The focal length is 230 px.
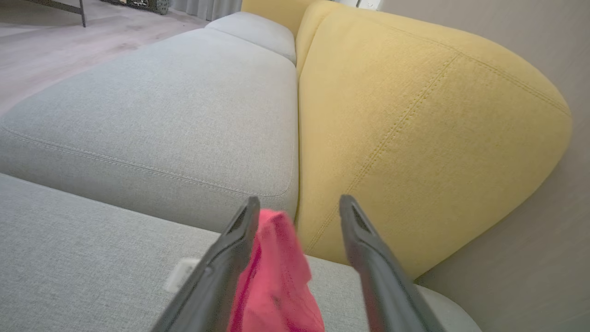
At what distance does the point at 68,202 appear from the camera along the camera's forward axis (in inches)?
10.55

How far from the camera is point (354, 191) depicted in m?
0.356

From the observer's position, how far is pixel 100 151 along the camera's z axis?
365mm

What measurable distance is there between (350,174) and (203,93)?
0.425 m

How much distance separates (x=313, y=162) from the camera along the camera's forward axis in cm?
49.8

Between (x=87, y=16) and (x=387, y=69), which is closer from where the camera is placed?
(x=387, y=69)

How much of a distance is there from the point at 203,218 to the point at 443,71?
41.9cm

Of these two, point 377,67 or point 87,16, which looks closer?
point 377,67

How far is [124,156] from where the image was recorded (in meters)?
0.373

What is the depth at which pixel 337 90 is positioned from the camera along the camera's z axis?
483 millimetres

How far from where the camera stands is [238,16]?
172.4cm

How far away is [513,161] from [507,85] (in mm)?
106

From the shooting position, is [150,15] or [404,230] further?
[150,15]

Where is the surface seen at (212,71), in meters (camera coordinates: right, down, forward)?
(-0.251, -0.344, 0.683)

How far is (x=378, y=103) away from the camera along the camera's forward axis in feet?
1.037

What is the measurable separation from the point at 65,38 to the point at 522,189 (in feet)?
7.158

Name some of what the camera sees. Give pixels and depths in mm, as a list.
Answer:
- yellow backrest (414, 115): 280 mm

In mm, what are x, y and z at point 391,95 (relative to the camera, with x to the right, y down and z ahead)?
(128, -119, 302)
